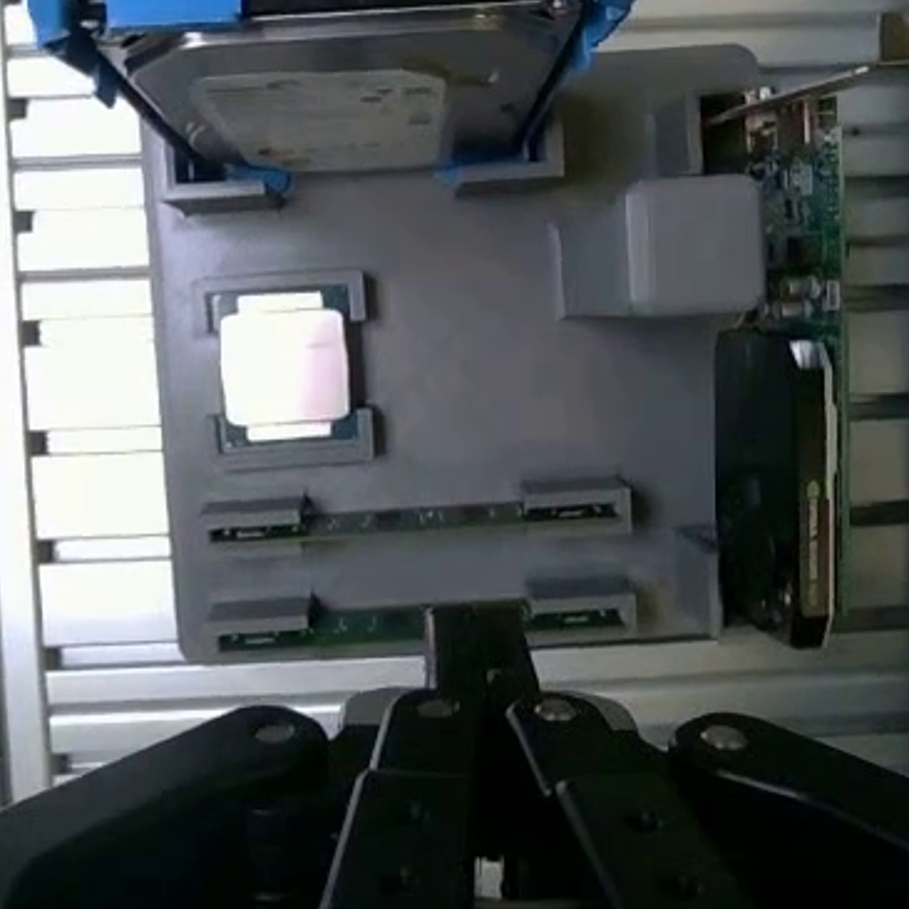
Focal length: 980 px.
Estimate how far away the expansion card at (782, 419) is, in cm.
28.4
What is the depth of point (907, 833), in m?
0.086
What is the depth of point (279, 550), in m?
0.323
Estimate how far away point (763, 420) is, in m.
0.289
